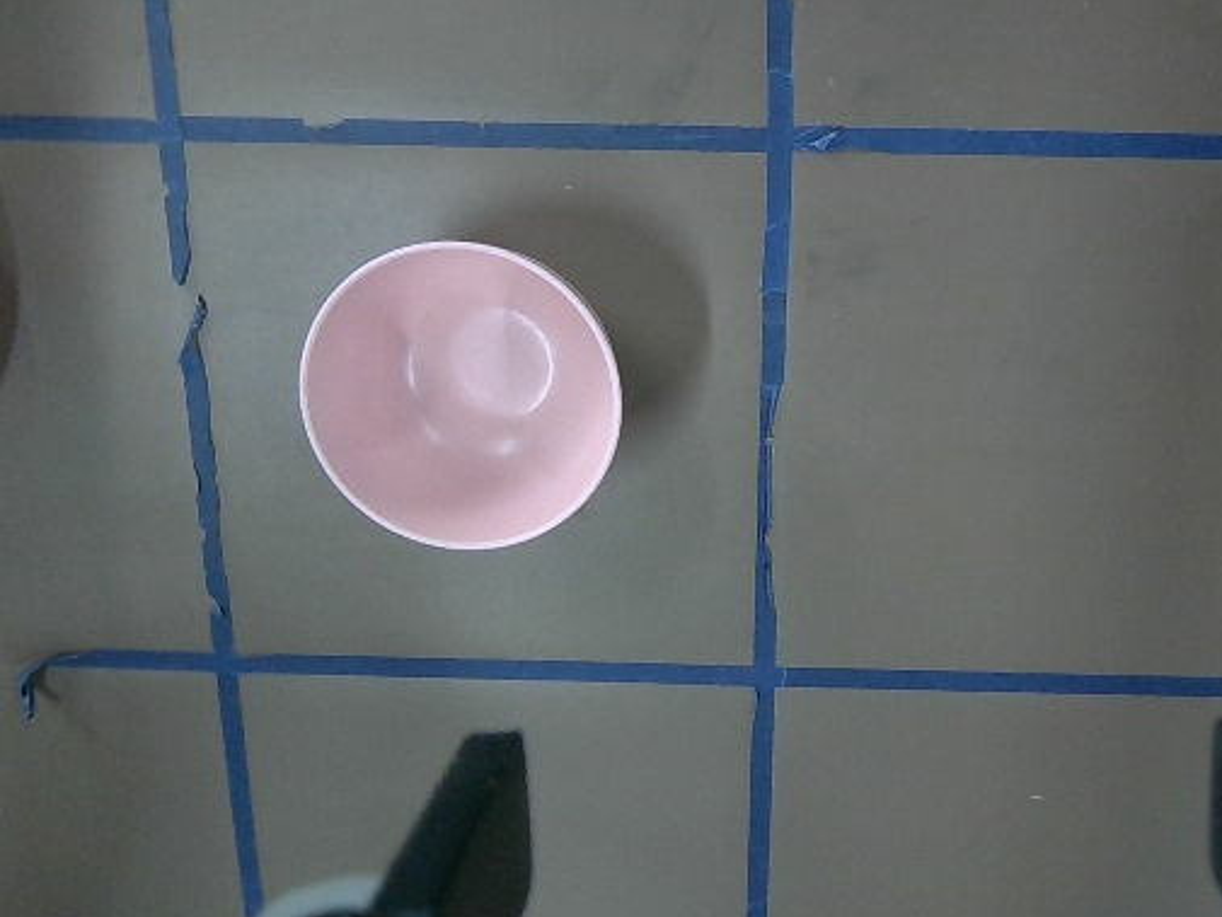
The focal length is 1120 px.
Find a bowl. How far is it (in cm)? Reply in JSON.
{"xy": [460, 373], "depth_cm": 46.3}
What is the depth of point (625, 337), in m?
0.463
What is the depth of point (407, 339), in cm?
45.3
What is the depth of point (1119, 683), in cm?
49.7
